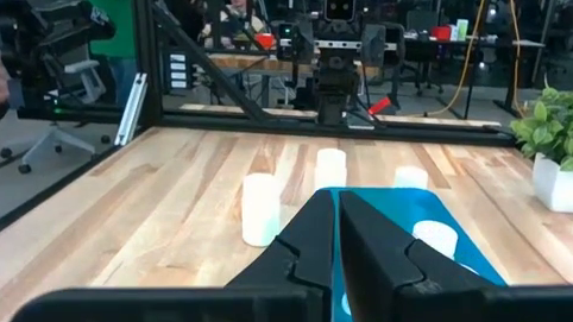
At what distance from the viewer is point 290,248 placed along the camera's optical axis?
7.1cm

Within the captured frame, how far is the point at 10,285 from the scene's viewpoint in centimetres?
35.6

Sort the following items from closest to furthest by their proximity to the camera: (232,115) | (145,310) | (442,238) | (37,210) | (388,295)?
(145,310), (388,295), (442,238), (37,210), (232,115)

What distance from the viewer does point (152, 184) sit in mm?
552

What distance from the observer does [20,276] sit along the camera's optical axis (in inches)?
14.48

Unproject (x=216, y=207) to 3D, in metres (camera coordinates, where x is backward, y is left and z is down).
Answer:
(-0.495, 0.086, 0.058)

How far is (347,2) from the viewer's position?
552mm

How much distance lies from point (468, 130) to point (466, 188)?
0.907ft

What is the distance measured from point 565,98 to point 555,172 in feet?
0.32

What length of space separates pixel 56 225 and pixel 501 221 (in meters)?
0.53

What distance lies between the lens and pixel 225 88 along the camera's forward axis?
2.514 ft

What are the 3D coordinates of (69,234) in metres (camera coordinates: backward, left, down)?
(-0.431, 0.233, 0.079)

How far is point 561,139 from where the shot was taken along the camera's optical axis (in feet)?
1.50

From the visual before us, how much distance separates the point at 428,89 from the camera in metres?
4.32

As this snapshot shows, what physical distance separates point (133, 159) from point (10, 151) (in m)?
2.85

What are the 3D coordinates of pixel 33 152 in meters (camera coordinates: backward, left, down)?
(-2.790, 1.761, -0.061)

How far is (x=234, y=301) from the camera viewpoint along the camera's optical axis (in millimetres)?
36

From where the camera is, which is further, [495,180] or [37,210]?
[495,180]

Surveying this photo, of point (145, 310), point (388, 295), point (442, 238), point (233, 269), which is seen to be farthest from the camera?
point (233, 269)

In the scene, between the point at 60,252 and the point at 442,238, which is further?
the point at 60,252

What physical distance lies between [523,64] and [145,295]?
4.98m

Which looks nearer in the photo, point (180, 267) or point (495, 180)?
point (180, 267)

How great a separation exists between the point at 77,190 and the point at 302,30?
37.8 cm
